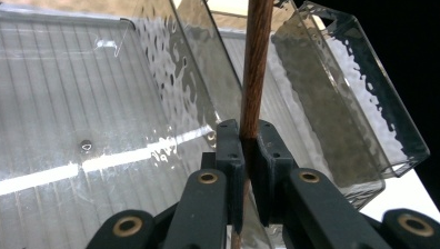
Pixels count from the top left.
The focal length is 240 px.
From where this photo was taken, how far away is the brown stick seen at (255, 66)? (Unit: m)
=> 0.077 m
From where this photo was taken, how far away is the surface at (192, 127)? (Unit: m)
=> 0.201 m
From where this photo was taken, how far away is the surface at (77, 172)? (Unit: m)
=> 0.180 m
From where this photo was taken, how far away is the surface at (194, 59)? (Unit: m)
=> 0.184 m
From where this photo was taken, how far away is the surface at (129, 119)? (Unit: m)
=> 0.215 m
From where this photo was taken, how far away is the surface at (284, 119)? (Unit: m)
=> 0.331 m
